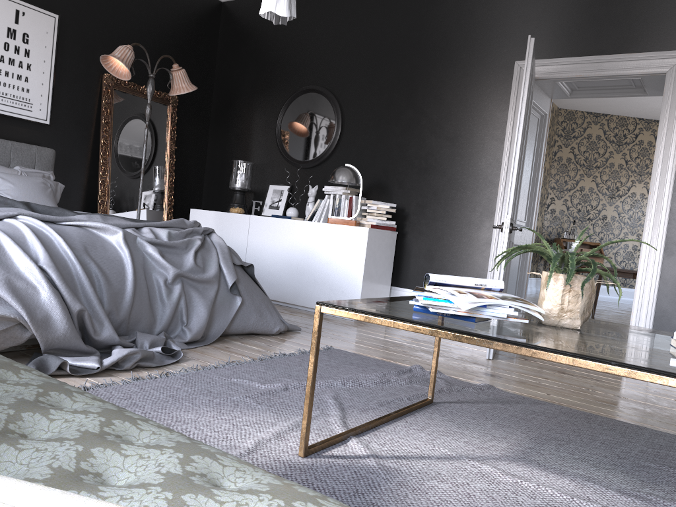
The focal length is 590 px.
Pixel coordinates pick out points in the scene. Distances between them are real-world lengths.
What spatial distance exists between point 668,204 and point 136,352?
4074 millimetres

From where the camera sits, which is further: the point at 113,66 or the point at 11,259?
the point at 113,66

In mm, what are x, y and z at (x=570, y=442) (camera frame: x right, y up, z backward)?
(1030, -788, -2598)

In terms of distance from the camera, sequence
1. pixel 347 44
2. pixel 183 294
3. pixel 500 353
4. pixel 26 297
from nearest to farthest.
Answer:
1. pixel 26 297
2. pixel 183 294
3. pixel 500 353
4. pixel 347 44

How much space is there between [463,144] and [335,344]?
2499 millimetres

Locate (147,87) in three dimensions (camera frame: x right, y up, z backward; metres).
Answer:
(-1.91, 1.78, -5.87)

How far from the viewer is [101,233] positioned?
354 cm

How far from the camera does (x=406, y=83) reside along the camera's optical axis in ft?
19.4

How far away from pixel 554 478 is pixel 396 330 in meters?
3.10

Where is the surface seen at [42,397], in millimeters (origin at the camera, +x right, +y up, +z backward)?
(-553, -247, -1097)

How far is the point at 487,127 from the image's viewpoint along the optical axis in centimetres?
545

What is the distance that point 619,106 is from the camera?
11.6 m

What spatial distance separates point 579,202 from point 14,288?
11.7 m

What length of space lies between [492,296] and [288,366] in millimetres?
1741

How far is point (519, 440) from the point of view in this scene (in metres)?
2.54

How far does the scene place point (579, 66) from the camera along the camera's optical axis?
16.4 feet

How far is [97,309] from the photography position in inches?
122

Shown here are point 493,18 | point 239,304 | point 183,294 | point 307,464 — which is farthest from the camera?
point 493,18

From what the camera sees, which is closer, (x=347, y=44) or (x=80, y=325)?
(x=80, y=325)

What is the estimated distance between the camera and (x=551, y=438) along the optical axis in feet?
8.61

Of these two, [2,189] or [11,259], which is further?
[2,189]

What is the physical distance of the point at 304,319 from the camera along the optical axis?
527cm

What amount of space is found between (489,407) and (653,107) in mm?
10579
